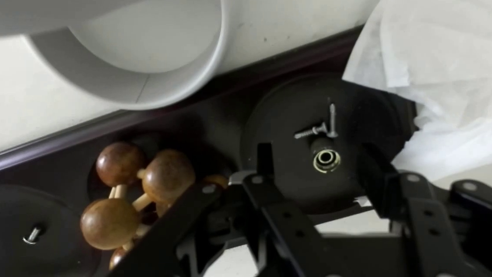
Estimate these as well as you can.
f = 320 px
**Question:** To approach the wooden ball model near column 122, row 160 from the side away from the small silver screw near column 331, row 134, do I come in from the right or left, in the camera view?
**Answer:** left

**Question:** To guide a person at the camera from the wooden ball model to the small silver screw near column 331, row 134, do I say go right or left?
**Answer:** right

